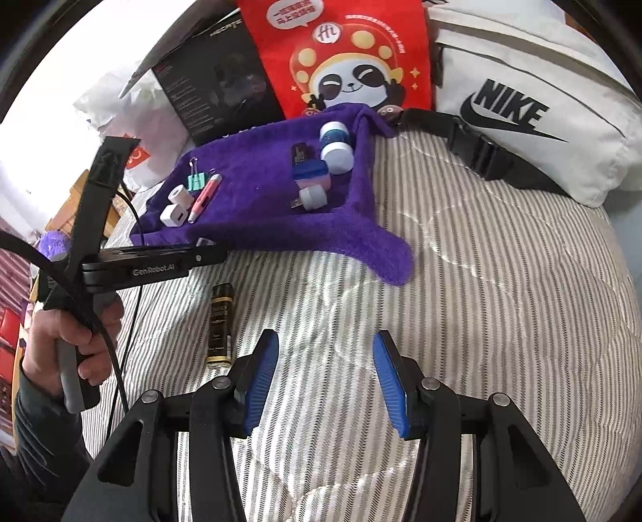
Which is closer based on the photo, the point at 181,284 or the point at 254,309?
the point at 254,309

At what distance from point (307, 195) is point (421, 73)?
0.24 meters

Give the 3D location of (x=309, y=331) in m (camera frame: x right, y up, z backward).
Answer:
(-0.013, -0.045, -0.184)

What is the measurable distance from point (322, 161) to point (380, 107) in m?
0.16

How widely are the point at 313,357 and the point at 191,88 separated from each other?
458mm

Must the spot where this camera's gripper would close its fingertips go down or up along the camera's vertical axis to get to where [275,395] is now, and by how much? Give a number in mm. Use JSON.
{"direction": "down", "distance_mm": 54}

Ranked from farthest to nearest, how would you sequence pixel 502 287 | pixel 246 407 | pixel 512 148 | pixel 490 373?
pixel 512 148 → pixel 502 287 → pixel 490 373 → pixel 246 407

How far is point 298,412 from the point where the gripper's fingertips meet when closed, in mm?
68

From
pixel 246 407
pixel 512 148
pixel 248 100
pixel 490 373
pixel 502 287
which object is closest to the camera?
pixel 246 407

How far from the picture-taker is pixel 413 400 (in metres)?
0.07

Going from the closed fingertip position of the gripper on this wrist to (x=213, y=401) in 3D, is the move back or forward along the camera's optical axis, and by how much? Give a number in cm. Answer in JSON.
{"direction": "back", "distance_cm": 6.5}

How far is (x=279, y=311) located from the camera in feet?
0.66

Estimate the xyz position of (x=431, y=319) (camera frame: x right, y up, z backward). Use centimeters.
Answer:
(7.6, -3.3, -16.4)

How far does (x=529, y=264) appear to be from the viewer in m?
0.16

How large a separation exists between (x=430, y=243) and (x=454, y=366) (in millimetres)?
104

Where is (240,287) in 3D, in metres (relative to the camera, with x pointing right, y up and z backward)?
(-0.081, -0.014, -0.223)

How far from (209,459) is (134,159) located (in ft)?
1.75

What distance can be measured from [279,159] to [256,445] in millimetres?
330

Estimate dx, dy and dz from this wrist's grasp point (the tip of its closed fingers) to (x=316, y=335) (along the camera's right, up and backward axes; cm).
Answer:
(-0.8, -1.0, -5.2)

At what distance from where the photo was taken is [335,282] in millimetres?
200

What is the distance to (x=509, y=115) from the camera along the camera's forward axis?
0.18m

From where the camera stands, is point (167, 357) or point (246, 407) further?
point (167, 357)

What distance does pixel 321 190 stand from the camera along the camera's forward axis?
0.23 m

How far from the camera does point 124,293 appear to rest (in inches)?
10.98

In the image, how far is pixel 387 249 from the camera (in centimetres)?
17.5

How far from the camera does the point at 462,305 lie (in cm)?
16.2
